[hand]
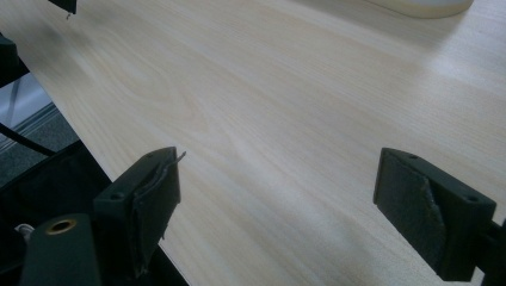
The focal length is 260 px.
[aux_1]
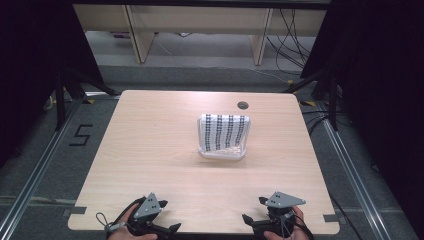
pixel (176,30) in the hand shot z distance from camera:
235 mm.
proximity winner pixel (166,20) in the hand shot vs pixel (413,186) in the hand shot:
Pixel (413,186) in the hand shot.
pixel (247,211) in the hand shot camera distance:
135 mm.
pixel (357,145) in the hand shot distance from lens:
147 mm.
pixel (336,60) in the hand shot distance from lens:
186 mm.
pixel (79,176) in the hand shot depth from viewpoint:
311 mm.
